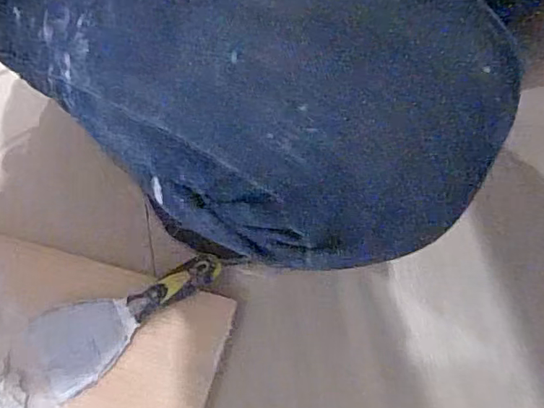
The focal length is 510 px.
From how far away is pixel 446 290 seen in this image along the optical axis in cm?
55.9

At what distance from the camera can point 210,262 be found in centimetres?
52.4

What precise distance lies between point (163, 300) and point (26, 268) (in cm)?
16.5

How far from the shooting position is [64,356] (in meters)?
0.511

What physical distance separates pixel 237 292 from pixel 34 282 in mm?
220

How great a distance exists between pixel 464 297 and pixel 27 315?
467 mm

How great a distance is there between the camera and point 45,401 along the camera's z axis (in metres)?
0.492

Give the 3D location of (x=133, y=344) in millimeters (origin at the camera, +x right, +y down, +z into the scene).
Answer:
(-140, 142, 509)

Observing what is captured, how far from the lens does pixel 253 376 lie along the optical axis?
1.695 ft

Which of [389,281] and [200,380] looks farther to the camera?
[389,281]

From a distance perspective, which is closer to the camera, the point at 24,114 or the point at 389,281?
the point at 389,281

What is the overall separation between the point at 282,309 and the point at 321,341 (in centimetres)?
5.2

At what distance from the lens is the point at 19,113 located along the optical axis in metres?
0.645

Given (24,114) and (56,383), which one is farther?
(24,114)

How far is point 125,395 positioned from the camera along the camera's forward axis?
1.621 feet

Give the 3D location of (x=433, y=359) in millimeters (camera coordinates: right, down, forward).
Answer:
(169, 163, 535)

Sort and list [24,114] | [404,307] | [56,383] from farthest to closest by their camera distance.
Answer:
[24,114] → [404,307] → [56,383]

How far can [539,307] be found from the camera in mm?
573

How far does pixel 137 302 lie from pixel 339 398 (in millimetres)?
228

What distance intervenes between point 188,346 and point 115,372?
75 mm

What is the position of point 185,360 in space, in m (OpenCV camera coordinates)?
(-0.087, 0.157, 0.508)

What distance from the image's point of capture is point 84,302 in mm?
532

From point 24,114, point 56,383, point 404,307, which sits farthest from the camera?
point 24,114
